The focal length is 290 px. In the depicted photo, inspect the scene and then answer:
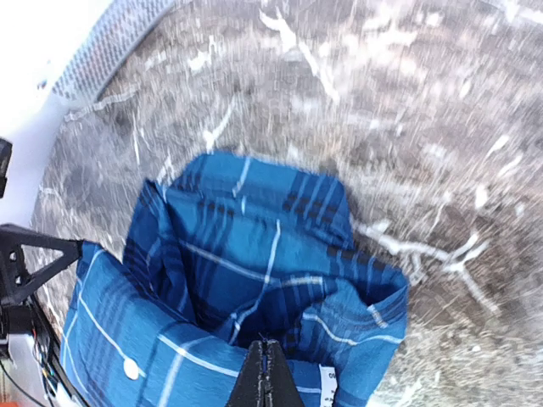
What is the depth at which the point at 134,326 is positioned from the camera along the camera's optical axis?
156 mm

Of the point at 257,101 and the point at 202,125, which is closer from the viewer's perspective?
the point at 257,101

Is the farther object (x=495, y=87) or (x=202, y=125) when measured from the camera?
(x=202, y=125)

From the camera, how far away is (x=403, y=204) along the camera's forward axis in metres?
0.183

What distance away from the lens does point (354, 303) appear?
16.1 centimetres

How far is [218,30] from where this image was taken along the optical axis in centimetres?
31.7

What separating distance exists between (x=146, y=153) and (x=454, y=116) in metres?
0.316

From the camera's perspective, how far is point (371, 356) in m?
0.152

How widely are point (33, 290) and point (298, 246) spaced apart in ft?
0.754

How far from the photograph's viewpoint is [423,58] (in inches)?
7.56

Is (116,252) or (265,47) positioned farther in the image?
(116,252)

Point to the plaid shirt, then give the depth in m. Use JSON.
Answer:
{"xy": [254, 246], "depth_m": 0.212}

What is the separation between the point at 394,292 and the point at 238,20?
1.082 ft

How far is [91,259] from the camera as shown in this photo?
8.25 inches

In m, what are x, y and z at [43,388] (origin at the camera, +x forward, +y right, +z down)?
(0.369, -0.426, 0.357)

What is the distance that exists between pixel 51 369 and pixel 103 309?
1.303ft

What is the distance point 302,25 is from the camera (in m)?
0.257

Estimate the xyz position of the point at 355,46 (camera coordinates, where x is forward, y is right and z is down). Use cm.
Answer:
(22.4, 8.2, -14.0)
